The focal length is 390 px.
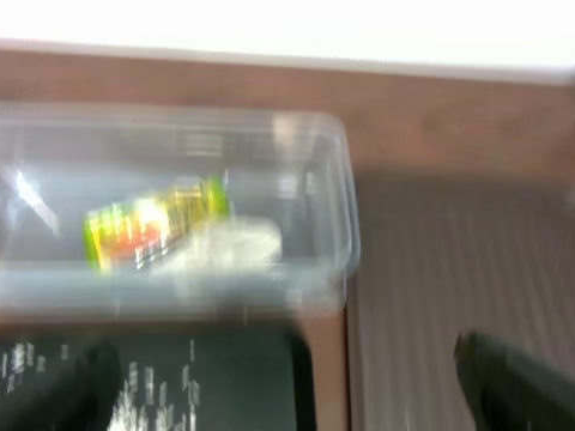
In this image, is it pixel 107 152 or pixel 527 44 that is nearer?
pixel 107 152

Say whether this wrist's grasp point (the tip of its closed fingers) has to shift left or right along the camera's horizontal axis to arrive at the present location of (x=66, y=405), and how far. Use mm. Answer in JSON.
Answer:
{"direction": "left", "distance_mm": 43}

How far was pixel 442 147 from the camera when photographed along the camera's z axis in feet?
1.52

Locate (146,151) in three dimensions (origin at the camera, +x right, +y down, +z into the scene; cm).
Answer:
(-13.1, -6.0, 36.1)

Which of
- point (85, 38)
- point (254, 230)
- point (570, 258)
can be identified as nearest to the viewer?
point (254, 230)

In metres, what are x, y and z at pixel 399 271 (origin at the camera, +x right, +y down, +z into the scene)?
(0.110, 0.055, 0.385)

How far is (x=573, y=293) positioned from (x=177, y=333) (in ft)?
1.28

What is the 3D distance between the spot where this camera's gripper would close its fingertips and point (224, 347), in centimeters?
25.7

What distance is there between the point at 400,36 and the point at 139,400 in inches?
18.77

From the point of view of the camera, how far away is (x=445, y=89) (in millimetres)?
512

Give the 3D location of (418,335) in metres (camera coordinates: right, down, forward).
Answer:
(0.120, 0.111, 0.357)

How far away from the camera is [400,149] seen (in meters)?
0.46

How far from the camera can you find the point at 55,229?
36.5cm

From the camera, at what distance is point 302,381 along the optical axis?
327mm

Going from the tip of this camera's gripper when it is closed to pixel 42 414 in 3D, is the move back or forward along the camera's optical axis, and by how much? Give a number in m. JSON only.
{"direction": "back", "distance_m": 0.025}

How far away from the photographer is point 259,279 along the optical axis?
0.30 m

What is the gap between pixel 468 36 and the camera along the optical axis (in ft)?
1.57

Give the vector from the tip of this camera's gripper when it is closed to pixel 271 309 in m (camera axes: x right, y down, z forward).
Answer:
(-0.014, 0.051, 0.258)

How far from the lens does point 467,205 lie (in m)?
0.43

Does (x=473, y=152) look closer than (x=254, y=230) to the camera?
No

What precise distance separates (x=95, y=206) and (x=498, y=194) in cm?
43.2

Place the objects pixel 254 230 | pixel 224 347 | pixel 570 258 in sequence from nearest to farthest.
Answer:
1. pixel 224 347
2. pixel 254 230
3. pixel 570 258

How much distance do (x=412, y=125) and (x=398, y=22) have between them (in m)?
0.12

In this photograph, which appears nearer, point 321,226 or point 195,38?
point 321,226

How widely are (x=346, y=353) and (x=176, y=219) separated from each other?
0.20m

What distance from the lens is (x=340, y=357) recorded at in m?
0.34

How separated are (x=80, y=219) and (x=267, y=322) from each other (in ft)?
0.67
